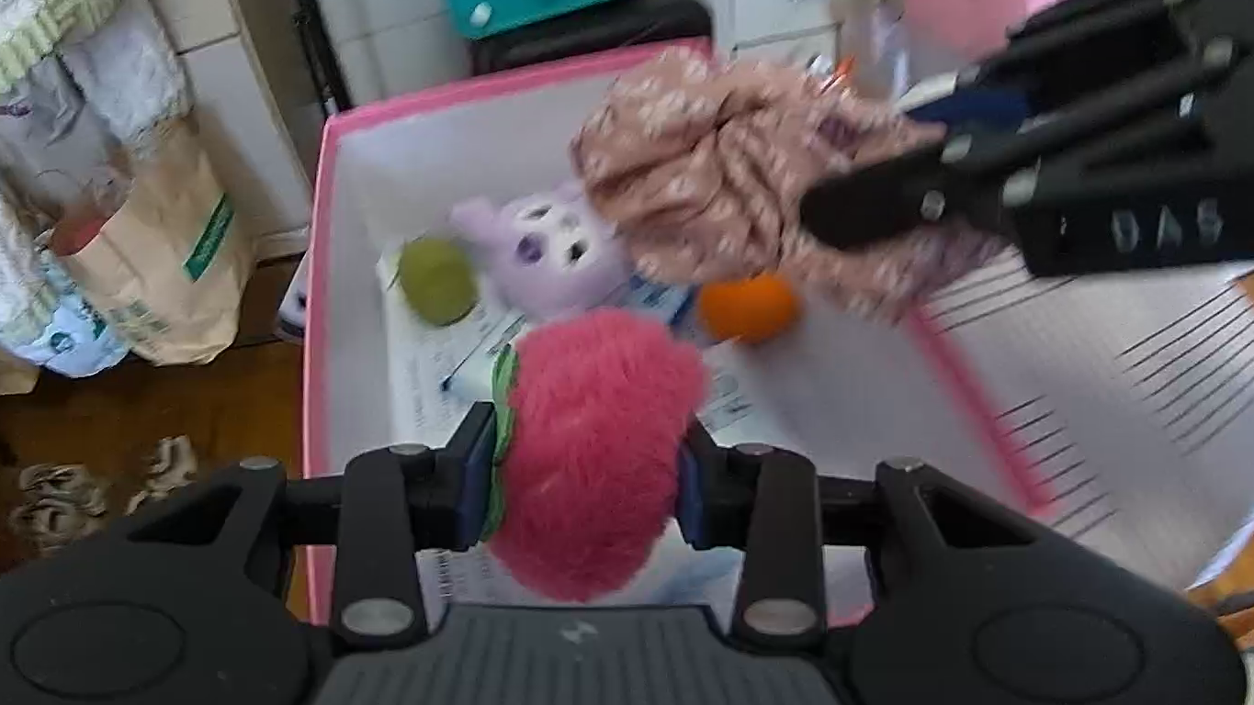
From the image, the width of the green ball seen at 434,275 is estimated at 3.9 centimeters.
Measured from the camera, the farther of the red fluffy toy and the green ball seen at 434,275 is the green ball.
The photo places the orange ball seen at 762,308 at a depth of 30.5 centimeters.
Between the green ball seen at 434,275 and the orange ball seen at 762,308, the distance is 16.4 centimeters.
